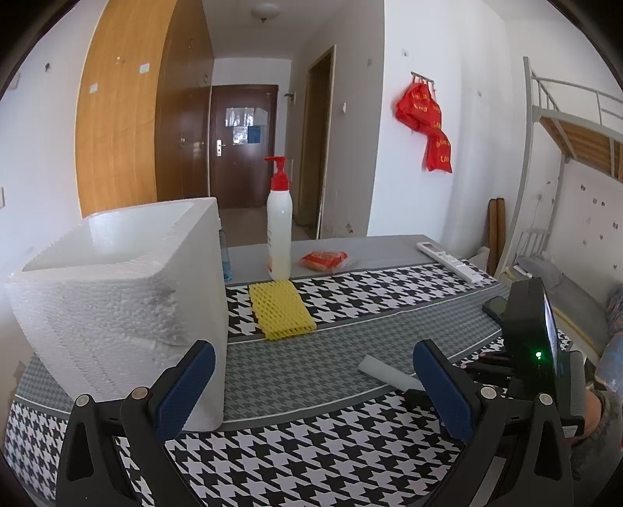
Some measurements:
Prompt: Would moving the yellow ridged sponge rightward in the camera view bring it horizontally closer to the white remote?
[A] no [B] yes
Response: B

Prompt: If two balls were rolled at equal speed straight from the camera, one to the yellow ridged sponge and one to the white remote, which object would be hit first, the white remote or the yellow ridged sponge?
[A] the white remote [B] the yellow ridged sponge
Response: B

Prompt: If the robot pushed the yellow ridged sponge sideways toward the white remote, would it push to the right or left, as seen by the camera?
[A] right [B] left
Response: A

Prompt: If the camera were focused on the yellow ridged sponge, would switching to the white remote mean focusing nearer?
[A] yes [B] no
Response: B

